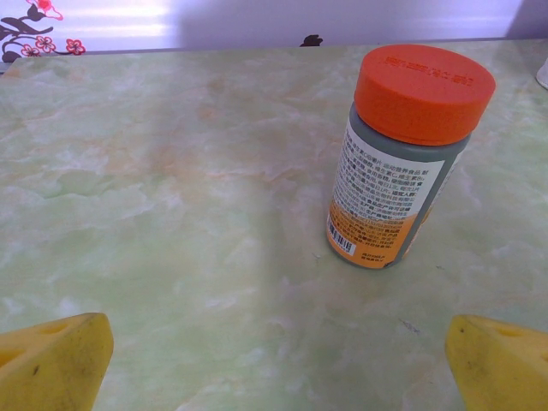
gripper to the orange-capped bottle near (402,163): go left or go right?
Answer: right
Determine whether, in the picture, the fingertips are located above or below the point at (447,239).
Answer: below
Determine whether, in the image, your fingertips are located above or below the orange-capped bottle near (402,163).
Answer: below
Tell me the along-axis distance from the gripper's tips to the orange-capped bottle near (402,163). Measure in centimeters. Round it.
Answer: 6 cm
